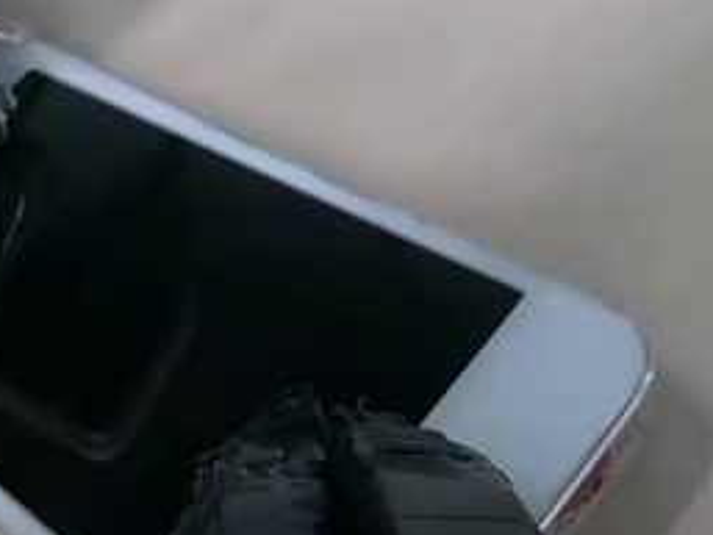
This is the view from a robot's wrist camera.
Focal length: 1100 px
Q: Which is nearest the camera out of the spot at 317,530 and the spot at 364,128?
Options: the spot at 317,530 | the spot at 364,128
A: the spot at 317,530
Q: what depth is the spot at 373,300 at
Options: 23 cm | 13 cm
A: 13 cm
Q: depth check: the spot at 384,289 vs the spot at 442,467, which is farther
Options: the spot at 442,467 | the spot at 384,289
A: the spot at 384,289
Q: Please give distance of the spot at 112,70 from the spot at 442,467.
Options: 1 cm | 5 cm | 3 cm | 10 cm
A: 10 cm
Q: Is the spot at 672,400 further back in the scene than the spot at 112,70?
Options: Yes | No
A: No
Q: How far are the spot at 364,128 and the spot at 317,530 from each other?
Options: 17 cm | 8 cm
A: 8 cm
